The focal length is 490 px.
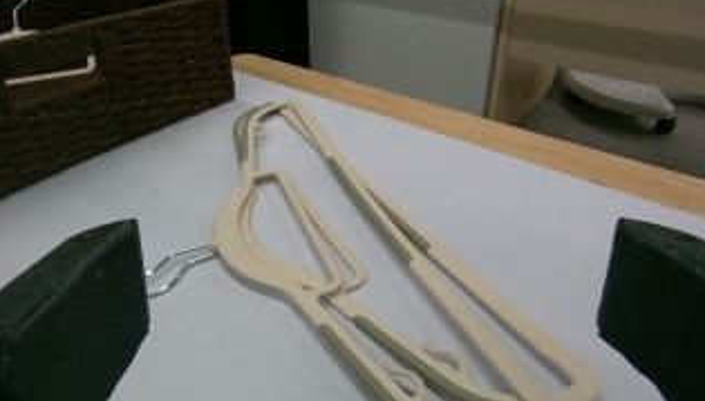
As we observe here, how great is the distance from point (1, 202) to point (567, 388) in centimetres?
44.5

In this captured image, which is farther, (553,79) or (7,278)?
(553,79)

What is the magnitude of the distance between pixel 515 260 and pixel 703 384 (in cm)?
26.6

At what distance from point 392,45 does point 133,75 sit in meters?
1.266

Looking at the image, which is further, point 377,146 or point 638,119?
point 638,119

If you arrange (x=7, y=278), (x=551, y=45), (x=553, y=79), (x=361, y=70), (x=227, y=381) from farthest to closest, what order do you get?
1. (x=553, y=79)
2. (x=361, y=70)
3. (x=551, y=45)
4. (x=7, y=278)
5. (x=227, y=381)

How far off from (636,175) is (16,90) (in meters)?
0.541

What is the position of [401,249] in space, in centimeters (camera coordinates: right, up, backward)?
(3.4, -3.4, -34.1)

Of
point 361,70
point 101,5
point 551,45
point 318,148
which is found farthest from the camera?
point 361,70

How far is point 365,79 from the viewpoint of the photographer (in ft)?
5.643

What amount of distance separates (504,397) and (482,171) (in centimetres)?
22.4

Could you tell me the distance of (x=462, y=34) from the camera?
4.912 ft

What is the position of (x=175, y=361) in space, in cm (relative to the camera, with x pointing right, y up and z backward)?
(-10.0, -9.1, -26.9)

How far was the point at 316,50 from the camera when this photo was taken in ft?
5.697

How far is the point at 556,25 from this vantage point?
1374 mm

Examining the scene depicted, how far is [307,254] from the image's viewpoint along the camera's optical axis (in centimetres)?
34.3

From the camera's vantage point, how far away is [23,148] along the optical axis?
40.1 cm

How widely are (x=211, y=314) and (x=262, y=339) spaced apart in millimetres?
40

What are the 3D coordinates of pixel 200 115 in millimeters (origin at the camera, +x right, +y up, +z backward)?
(-168, 94, -529)

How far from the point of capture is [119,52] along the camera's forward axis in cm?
43.7

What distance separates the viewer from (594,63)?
1362mm

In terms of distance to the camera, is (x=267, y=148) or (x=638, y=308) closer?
(x=638, y=308)

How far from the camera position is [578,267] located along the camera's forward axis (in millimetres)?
328
